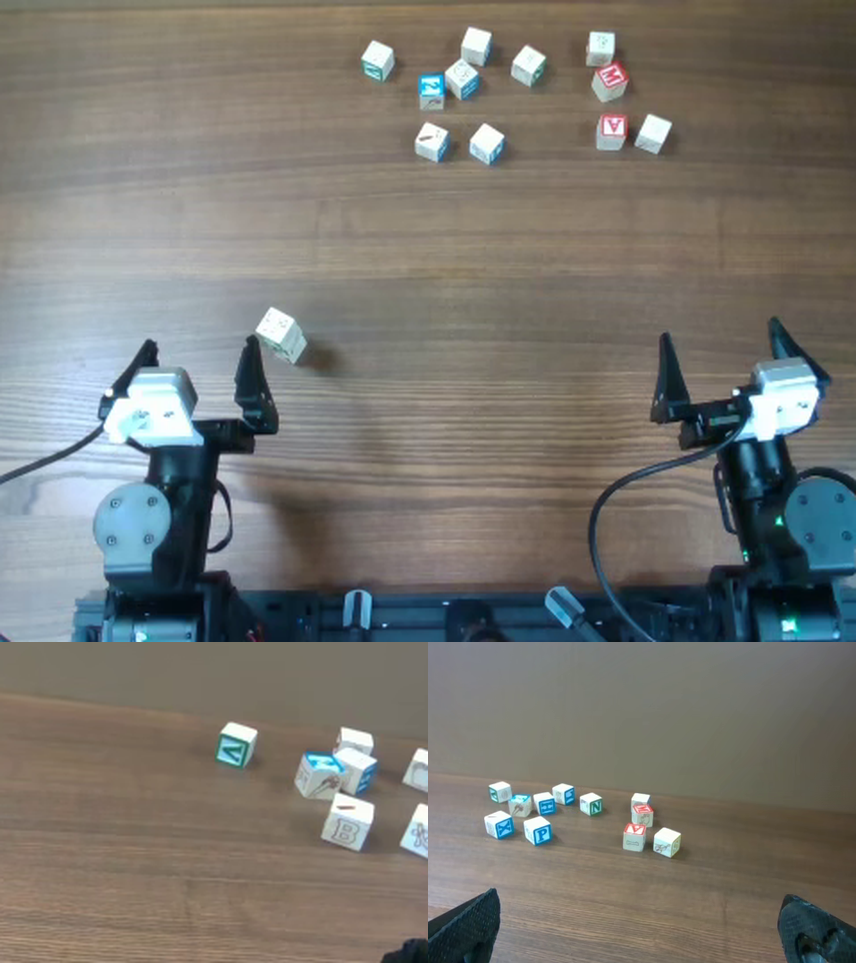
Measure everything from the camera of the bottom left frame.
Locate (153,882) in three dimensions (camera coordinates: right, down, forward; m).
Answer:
(-0.041, 0.053, 0.383)

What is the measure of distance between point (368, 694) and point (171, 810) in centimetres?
31.1

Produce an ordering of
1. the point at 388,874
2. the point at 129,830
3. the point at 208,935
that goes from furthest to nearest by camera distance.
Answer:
the point at 388,874 > the point at 129,830 > the point at 208,935

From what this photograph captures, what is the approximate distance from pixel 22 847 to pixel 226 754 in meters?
0.232

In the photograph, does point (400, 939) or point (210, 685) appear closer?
point (400, 939)

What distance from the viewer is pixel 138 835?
0.423 metres

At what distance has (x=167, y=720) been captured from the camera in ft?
1.986

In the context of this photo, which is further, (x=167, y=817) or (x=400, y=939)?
(x=167, y=817)

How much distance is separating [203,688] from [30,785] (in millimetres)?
249

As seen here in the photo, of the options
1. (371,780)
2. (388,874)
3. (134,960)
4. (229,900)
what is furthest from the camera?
(371,780)

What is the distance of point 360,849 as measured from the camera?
47.0cm

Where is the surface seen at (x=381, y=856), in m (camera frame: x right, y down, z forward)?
(0.127, 0.041, 0.473)

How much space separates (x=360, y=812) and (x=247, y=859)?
100 millimetres

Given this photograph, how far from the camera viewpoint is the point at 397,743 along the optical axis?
0.681m

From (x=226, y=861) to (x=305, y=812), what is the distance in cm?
11.3

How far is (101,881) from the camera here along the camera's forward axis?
37.1 centimetres

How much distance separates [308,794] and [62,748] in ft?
0.735

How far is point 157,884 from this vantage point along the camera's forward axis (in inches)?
15.06

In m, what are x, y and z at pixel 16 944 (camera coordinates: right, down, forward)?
(-0.110, 0.079, 0.310)

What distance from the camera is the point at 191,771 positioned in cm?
52.3

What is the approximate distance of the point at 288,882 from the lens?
41.7 cm

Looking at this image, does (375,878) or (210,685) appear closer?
(375,878)

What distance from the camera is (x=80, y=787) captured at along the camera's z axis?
459 mm
